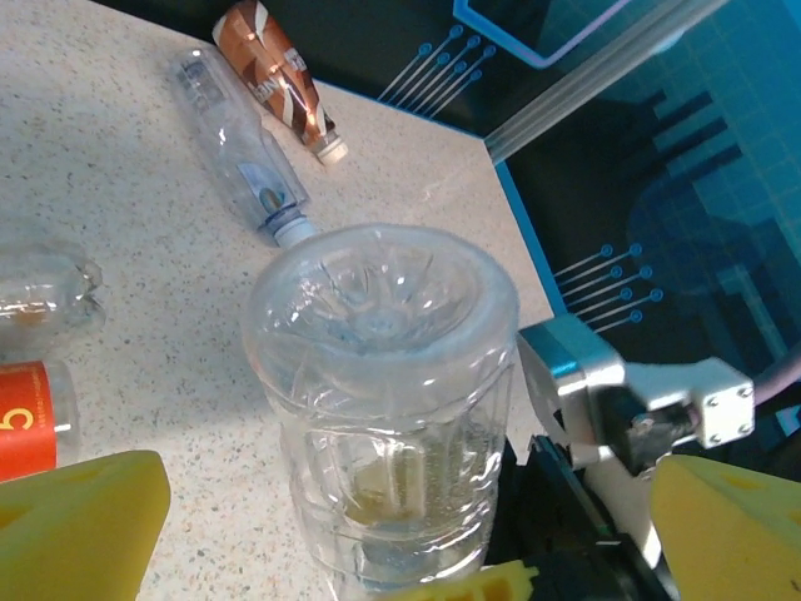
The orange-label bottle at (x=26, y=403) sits 8.5 in from the gripper's fingertips.
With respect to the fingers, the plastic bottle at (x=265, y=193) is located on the left.
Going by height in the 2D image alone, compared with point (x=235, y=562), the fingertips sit higher.
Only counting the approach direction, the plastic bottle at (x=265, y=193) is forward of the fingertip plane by 12.8 in.
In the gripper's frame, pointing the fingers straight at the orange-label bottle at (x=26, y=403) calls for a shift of 6.9 in left and 2.8 in down.
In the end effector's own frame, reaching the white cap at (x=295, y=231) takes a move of 3.7 in left, 2.4 in down and 12.6 in forward.
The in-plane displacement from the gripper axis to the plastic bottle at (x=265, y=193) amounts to 4.6 in left and 1.2 in down.
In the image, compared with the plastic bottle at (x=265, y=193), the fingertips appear lower.
